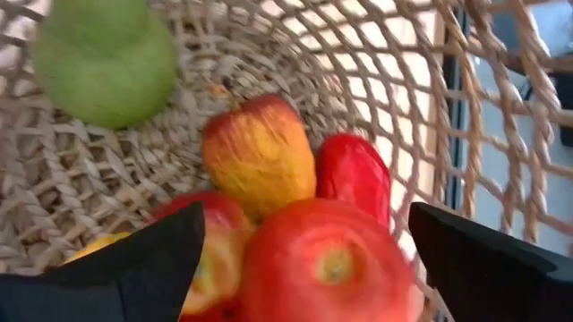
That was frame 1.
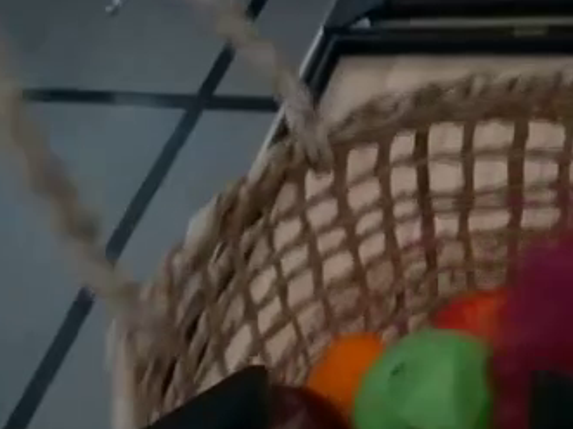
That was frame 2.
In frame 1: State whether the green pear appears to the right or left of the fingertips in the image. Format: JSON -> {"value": "left"}
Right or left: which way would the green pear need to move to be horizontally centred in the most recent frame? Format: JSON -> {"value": "left"}
